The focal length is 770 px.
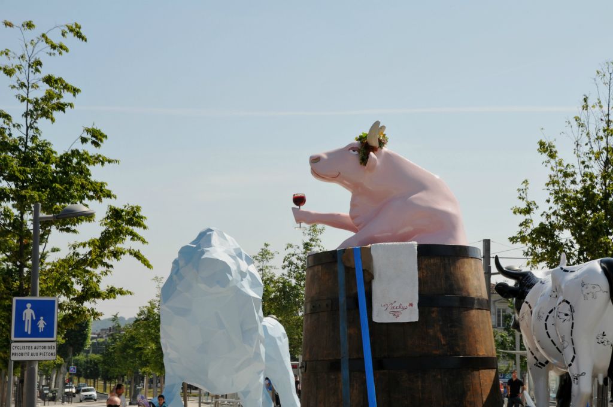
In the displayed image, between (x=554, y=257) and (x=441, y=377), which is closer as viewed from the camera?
(x=441, y=377)

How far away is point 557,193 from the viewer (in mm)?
18203

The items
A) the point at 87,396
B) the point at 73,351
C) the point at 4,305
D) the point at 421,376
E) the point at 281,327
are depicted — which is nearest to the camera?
the point at 421,376

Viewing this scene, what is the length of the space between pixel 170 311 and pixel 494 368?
4.94 m

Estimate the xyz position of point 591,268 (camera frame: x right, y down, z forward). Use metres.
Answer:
(2.52, 0.57, 6.85)

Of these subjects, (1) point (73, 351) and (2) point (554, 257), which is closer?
(2) point (554, 257)

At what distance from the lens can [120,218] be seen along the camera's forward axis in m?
18.1

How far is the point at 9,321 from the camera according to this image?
17.6 meters

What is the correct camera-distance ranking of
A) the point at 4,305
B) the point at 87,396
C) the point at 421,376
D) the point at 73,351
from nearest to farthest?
1. the point at 421,376
2. the point at 4,305
3. the point at 87,396
4. the point at 73,351

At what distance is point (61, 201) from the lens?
682 inches

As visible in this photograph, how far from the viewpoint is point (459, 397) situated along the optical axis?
6.91 m

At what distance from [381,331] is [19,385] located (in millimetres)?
15429

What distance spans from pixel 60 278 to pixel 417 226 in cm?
1150

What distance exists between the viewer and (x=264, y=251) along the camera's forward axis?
34.0 metres

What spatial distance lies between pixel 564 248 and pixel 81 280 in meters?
11.1

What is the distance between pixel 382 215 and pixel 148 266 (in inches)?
459

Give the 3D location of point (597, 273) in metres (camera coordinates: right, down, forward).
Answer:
(2.55, 0.62, 6.78)

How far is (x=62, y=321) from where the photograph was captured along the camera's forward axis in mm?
19047

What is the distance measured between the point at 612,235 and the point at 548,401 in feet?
34.4

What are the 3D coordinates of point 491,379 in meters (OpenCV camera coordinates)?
(1.73, 1.64, 7.24)

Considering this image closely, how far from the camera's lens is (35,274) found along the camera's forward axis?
12.7 metres

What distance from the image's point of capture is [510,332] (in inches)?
2111

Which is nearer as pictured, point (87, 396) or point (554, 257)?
point (554, 257)
